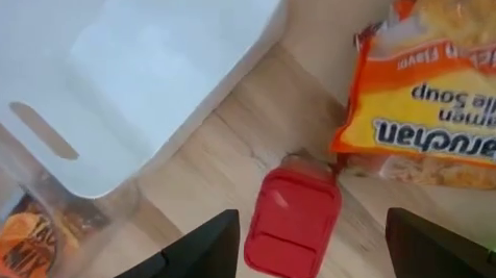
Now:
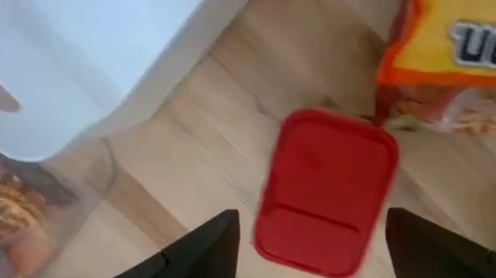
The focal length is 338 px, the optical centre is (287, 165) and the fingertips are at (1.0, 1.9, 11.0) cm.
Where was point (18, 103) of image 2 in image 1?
[77, 154]
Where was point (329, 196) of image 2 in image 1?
[295, 227]
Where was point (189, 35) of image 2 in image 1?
[206, 104]
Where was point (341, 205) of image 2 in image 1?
[303, 234]
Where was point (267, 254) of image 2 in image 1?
[254, 266]
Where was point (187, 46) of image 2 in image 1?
[202, 110]
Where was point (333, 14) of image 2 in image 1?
[307, 87]
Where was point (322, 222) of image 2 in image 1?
[291, 244]
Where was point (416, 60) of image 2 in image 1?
[353, 138]
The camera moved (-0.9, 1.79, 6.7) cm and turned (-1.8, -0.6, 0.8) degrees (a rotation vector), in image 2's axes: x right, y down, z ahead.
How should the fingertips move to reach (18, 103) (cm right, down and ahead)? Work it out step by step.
Match in image 1: (77, 154)
Lens distortion: small
Corrected for the turn = (77, 154) rotated by (1.8, 0.6, -0.8) degrees = (81, 146)
Parallax in x = 81 - 18 = 63 px
Pixels from centre = 81 - 287 = -206 px
Depth = (focal length · move right - pixels from centre · move ahead) / parallax = (338 · (-0.9) - (-206) · 6.7) / 63 = (-304.2 - (-1380.2)) / 63 = 1076 / 63 = 17.1 cm
Right of the camera ≈ -13.8 cm
Down from the camera ≈ -3.2 cm
Offset = (right, down, depth) - fingertips = (-13.8, -3.2, 17.1) - (1.0, 1.9, 11.0) = (-14.8, -5.1, 6.1) cm
Between the fingers? no
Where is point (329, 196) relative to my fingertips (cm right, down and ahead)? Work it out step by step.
Match in image 1: (295, 227)
Lens distortion: small
Corrected for the turn = (295, 227) rotated by (1.8, 0.6, -0.8) degrees = (299, 216)
Parallax in x = 299 - 329 = -30 px
Pixels from centre = 299 - 287 = 12 px
Depth = (focal length · move right - pixels from centre · move ahead) / parallax = (338 · (-0.9) - 12 · 6.7) / (-30) = (-304.2 - 80.4) / (-30) = -384.6 / (-30) = 12.8 cm
Right of the camera = (x - centre x) · depth / focal length = (329 - 287) · 12.8 / 338 = 1.6 cm
Down from the camera = (y - centre y) · depth / focal length = (196 - 165) · 12.8 / 338 = 1.2 cm
Offset = (right, down, depth) - fingertips = (1.6, 1.2, 12.8) - (1.0, 1.9, 11.0) = (0.6, -0.7, 1.8) cm
Between the fingers? no
